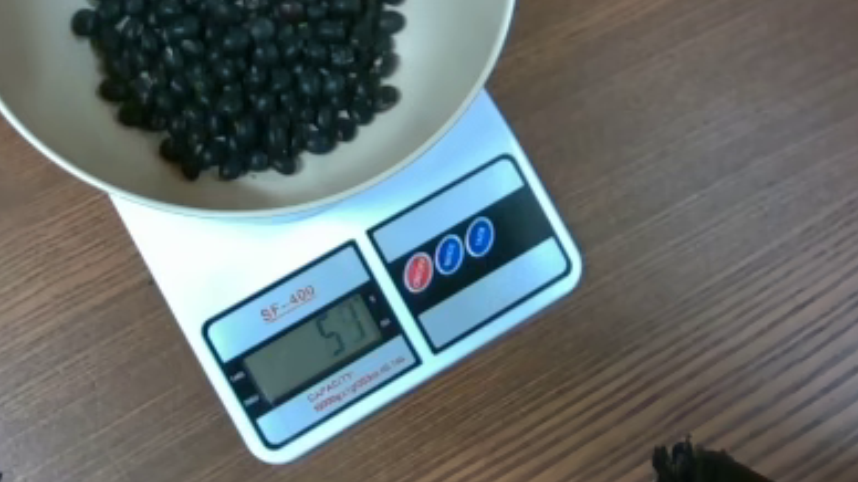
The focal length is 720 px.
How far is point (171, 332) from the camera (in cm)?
29.2
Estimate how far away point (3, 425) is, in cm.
28.1
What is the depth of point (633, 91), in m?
0.325
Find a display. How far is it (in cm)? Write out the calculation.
Pixel: (339, 332)
Edge pixels: (256, 380), (369, 316)
Size in pixels = sqrt((369 - 256)**2 + (380 - 316)**2) = 130 px
True size ~ 5.0 cm
Depth = focal length * true size / size in pixels = 720 * 5.0 / 130 = 27.7 cm
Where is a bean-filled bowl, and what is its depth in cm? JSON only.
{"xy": [217, 113], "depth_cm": 26.0}
